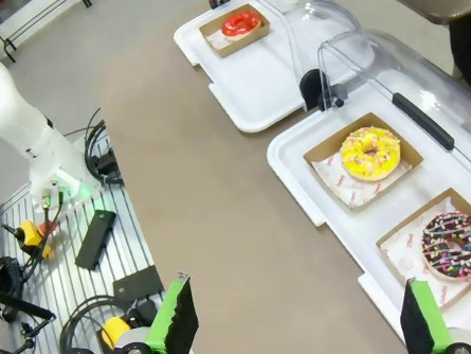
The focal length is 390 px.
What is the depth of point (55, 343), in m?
0.719
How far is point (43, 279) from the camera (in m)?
0.820
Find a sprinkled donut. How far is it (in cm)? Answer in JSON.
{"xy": [455, 263], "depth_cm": 45.5}
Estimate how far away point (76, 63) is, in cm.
262.9
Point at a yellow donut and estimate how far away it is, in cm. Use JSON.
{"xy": [370, 151], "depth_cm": 58.6}
